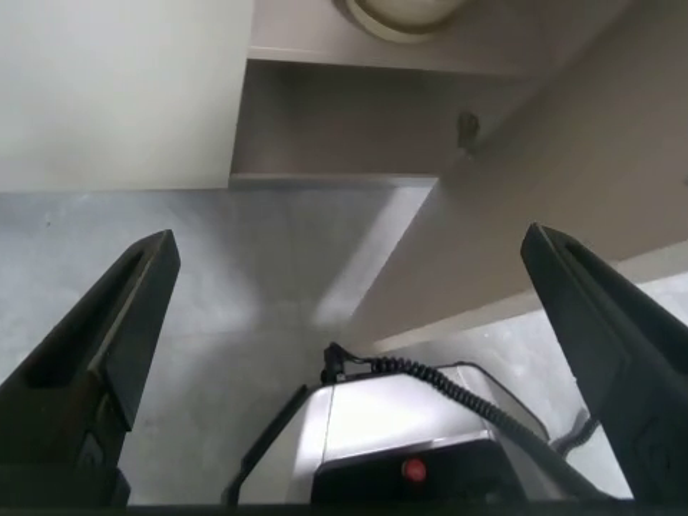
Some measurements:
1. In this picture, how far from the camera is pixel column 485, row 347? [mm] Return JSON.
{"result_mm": 940}
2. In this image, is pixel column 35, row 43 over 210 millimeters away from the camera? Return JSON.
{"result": true}
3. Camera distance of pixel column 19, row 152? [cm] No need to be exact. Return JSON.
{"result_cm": 57}
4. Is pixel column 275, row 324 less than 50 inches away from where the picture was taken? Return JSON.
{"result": true}
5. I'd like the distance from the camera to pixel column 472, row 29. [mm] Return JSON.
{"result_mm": 593}
